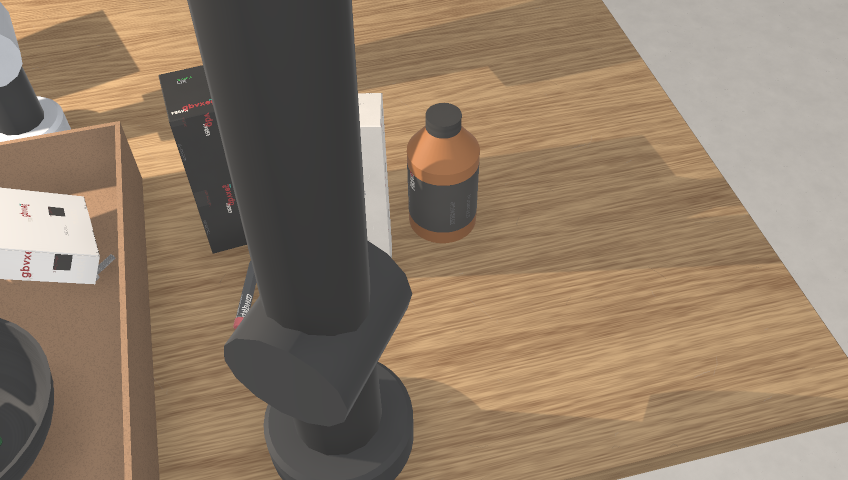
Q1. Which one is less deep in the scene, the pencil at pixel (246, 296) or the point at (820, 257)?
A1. The pencil at pixel (246, 296).

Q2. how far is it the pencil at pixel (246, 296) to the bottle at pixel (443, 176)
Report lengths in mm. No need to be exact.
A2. 198mm.

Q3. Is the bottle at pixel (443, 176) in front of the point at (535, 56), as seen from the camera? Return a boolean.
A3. True

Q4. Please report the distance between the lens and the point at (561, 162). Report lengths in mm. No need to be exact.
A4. 809mm.

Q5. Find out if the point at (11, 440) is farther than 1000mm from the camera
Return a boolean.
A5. False

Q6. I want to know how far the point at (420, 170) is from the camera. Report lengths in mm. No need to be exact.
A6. 680mm.

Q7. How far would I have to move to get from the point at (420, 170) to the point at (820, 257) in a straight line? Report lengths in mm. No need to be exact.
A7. 1423mm.

